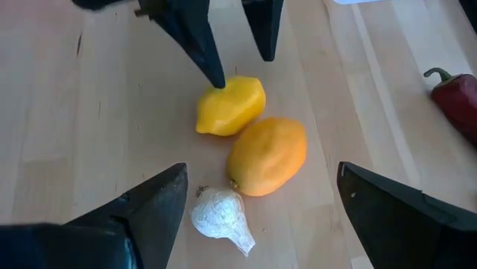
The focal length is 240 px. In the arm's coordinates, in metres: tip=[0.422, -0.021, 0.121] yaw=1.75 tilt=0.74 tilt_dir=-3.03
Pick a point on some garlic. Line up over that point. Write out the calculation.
Garlic: at (220, 217)
Going straight down, the gripper lands at: (243, 198)
Error right in the image ≈ -0.019 m
Error up in the image ≈ -0.014 m
Image right, in the arm's axes = (cos(yaw), sin(yaw)) = (cos(1.75), sin(1.75)) = (-0.178, 0.984)
Image up, in the arm's axes = (-sin(yaw), cos(yaw)) = (-0.984, -0.178)
Move = error right × image right + error up × image up = -0.019 × (-0.178, 0.984) + (-0.014) × (-0.984, -0.178) = (0.017, -0.016) m
New position = tip + move = (0.422, -0.021) + (0.017, -0.016) = (0.439, -0.037) m
Length of the move = √(0.017² + (-0.016)²) = 0.023 m
Lined up before moving (within 0.02 m)? 0.023 ≥ 0.02, so no
